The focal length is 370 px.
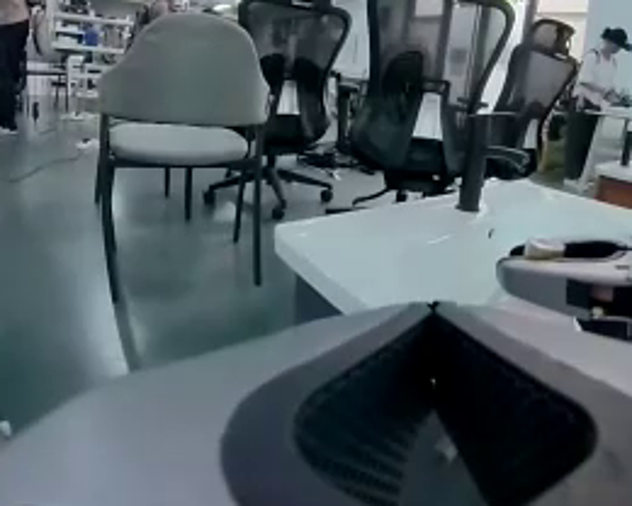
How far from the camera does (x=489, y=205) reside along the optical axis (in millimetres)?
658

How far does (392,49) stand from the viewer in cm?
103.9

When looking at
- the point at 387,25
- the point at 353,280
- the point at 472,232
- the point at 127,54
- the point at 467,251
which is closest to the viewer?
the point at 353,280

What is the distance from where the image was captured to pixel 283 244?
18.90 inches

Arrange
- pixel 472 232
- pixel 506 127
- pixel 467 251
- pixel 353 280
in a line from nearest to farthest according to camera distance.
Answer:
pixel 353 280 → pixel 467 251 → pixel 472 232 → pixel 506 127

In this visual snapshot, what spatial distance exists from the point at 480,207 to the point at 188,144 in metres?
0.86

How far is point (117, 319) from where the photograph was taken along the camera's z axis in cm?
106.9

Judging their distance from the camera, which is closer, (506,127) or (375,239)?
(375,239)

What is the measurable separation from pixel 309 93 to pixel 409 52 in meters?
0.65

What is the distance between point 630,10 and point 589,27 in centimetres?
50.4

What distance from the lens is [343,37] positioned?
4.873 feet

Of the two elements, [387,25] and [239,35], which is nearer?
[239,35]

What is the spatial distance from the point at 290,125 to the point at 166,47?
0.87 metres

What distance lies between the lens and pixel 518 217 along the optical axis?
1.983ft

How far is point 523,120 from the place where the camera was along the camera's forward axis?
1495mm

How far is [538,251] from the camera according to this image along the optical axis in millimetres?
246

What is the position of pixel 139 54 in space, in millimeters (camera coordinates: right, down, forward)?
(-442, -427, 780)

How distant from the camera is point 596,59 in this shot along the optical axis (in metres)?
2.20

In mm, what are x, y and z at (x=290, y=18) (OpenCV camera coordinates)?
(-158, -970, 1366)

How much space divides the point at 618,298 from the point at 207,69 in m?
0.93

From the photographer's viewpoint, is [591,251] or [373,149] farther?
[373,149]

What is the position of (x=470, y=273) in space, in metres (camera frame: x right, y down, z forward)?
(0.184, 0.033, 0.432)

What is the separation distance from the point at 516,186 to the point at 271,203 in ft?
4.17
